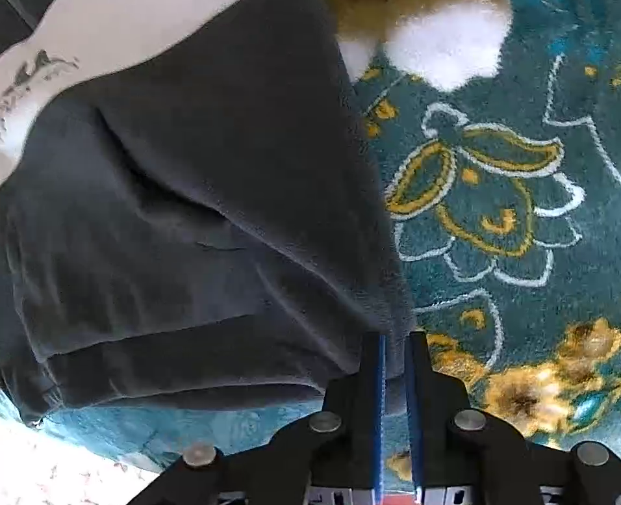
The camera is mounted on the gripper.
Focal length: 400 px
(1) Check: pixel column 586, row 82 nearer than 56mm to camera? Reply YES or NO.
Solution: NO.
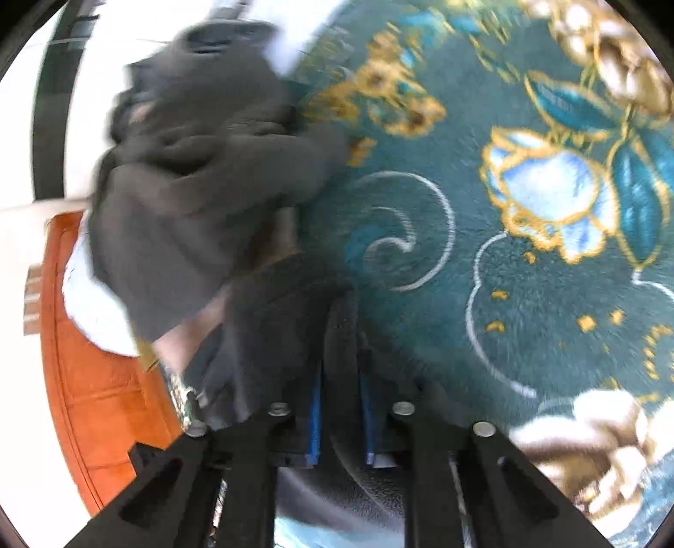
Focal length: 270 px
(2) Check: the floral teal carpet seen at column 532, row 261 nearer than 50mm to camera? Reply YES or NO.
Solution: NO.
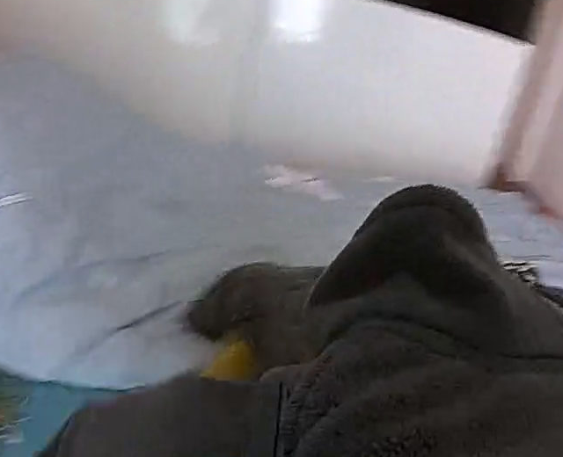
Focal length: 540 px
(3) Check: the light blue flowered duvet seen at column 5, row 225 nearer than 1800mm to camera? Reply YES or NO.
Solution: YES.
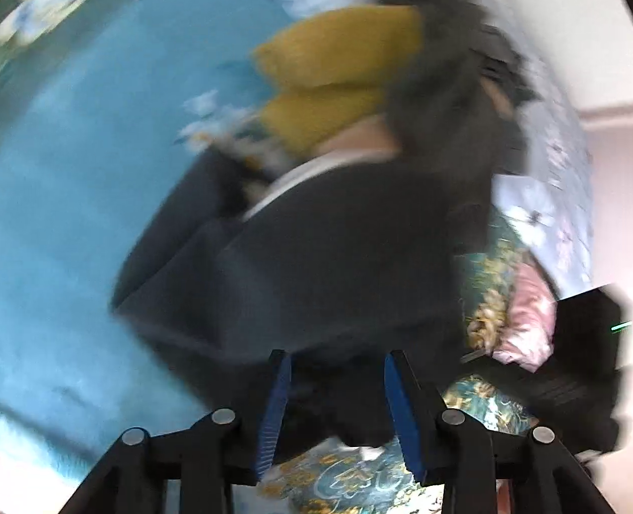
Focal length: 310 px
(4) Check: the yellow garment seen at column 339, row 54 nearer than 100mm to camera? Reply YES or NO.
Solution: NO.
